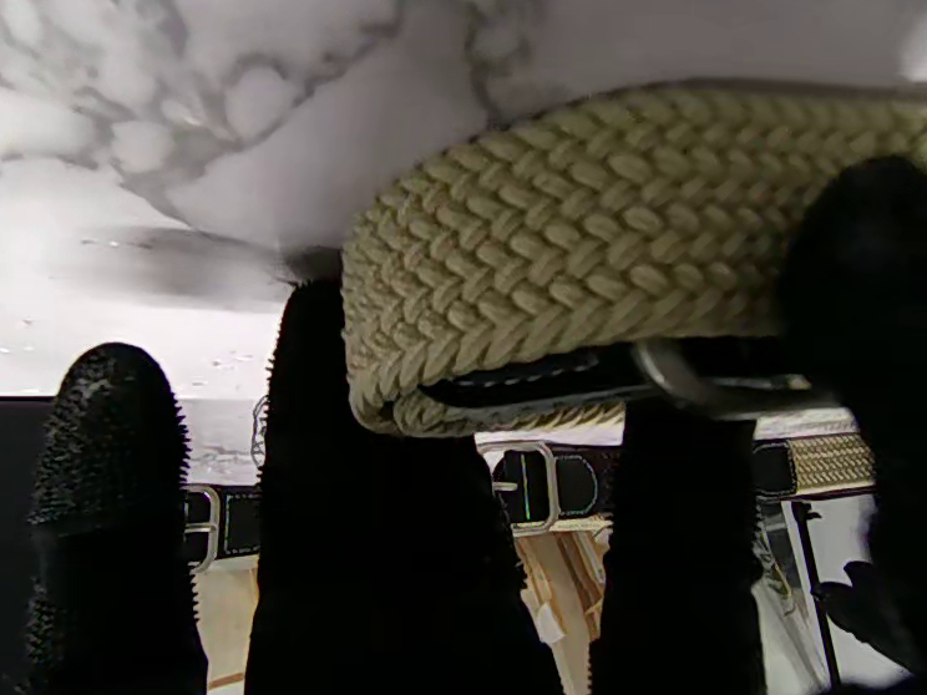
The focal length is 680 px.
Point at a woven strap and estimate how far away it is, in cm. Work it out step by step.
Location: (588, 229)
Opposite edges: (611, 95), (692, 335)
Size in pixels = sqrt((692 - 611)^2 + (335 - 95)^2) = 253 px
Actual size ≈ 3.3 cm
Distance = focal length * actual size / size in pixels = 680 * 3.3 / 253 = 8.9 cm
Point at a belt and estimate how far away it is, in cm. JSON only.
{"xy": [550, 476], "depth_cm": 31.9}
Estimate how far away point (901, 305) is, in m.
0.07
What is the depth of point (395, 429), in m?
0.10
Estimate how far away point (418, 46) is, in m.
0.08
